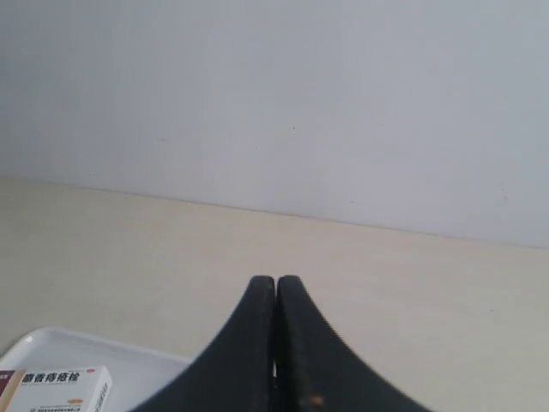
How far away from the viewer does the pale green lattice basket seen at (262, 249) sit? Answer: not in frame
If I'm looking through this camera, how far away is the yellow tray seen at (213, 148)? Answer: no yellow tray in this image
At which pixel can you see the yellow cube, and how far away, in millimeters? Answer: no yellow cube in this image
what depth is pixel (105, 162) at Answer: 769 mm
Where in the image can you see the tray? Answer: (51, 339)
